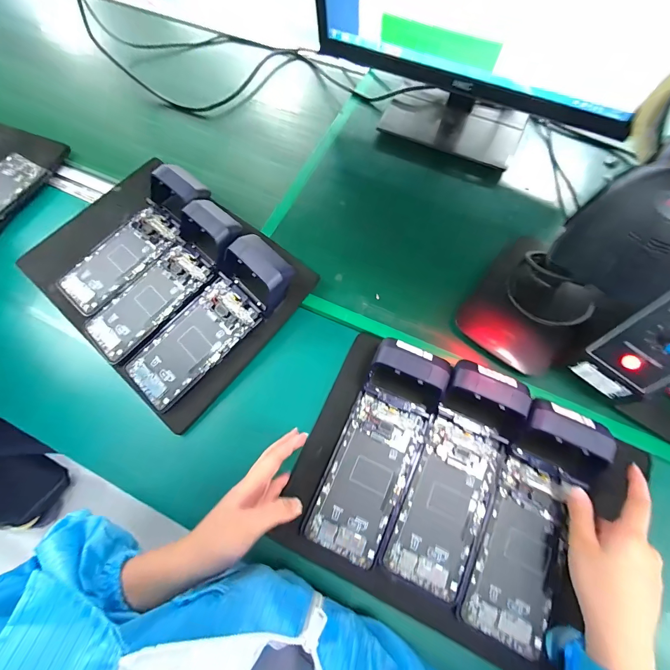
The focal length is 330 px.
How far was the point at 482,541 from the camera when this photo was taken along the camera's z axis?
0.323 metres

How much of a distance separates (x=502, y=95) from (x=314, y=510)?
579mm

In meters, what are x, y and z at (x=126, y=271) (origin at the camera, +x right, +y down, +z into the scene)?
(-0.274, -0.083, 0.433)

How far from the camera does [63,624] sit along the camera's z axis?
0.158m

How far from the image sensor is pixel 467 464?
0.342m

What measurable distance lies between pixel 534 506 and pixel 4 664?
39.1cm

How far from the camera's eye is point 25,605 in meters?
0.156

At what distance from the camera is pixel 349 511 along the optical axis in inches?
13.16

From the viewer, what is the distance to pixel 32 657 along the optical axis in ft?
0.488

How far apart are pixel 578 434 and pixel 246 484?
12.57 inches

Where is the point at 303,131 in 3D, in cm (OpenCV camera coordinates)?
(-7.1, -46.2, 74.9)

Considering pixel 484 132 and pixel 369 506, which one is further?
pixel 484 132

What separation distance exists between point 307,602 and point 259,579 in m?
0.043

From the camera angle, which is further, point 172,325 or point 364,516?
point 172,325

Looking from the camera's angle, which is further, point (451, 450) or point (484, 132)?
point (484, 132)

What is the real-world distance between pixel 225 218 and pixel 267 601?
385mm

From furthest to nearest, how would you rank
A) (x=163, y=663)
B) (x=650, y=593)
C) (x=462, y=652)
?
1. (x=462, y=652)
2. (x=650, y=593)
3. (x=163, y=663)

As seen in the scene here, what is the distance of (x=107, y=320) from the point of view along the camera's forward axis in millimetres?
409

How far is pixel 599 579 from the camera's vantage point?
27.2 centimetres

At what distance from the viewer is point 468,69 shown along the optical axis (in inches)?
17.03

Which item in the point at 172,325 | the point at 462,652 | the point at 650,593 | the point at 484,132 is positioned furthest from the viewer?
the point at 484,132

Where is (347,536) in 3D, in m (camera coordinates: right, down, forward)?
(0.013, 0.199, 0.326)

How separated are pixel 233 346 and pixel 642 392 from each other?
425 millimetres
